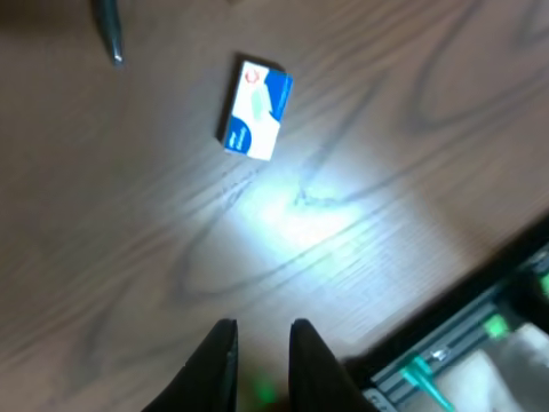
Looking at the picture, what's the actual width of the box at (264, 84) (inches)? 1 in
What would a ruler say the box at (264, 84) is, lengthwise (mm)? 51 mm
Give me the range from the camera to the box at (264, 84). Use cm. 21 cm
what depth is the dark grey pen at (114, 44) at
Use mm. 196 mm
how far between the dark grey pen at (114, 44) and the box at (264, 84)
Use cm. 8 cm
